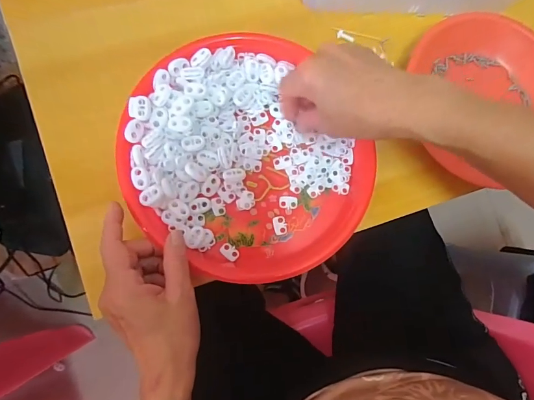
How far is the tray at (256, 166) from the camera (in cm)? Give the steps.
Endpoints: (115, 158), (376, 158)
True span ≈ 25.5 cm
Span in pixels = 376 − 115 = 261 px
Focal length ≈ 360 px
Depth = focal length × true span / span in pixels = 360 × 25.5 / 261 = 35.2 cm
